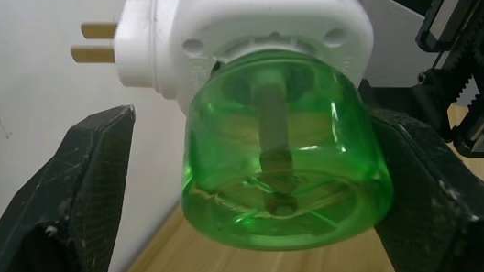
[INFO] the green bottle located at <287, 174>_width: 1.6 inches
